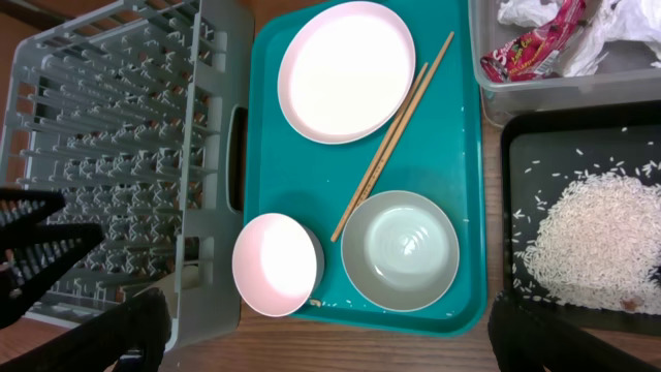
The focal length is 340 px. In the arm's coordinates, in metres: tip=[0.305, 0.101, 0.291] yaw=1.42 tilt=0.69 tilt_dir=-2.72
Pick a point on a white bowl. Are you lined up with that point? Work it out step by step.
White bowl: at (279, 252)
Spot straight below the gripper: (439, 250)
Error right in the image ≈ -0.203 m
Error up in the image ≈ -0.010 m
Image right, in the arm's axes = (cos(yaw), sin(yaw)) = (cos(1.42), sin(1.42)) = (0.150, 0.989)
Image up, in the arm's axes = (-sin(yaw), cos(yaw)) = (-0.989, 0.150)
Move = error right · image right + error up · image up = -0.203 · (0.150, 0.989) + (-0.010) · (-0.989, 0.150) = (-0.021, -0.202) m
Goal = tip + move = (0.305, 0.101) + (-0.021, -0.202) = (0.284, -0.101) m
Length of the move = √((-0.021)² + (-0.202)²) = 0.203 m
Lined up (within 0.02 m)? 0.203 ≥ 0.02, so no
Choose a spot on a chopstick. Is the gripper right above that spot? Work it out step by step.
Chopstick: at (388, 144)
Spot straight below the gripper: (439, 250)
Error right in the image ≈ -0.055 m
Error up in the image ≈ 0.123 m
Image right, in the arm's axes = (cos(yaw), sin(yaw)) = (cos(1.42), sin(1.42)) = (0.150, 0.989)
Image up, in the arm's axes = (-sin(yaw), cos(yaw)) = (-0.989, 0.150)
Move = error right · image right + error up · image up = -0.055 · (0.150, 0.989) + 0.123 · (-0.989, 0.150) = (-0.130, -0.036) m
Goal = tip + move = (0.305, 0.101) + (-0.130, -0.036) = (0.175, 0.065) m
Length of the move = √((-0.130)² + (-0.036)²) = 0.135 m
Lined up (within 0.02 m)? 0.135 ≥ 0.02, so no
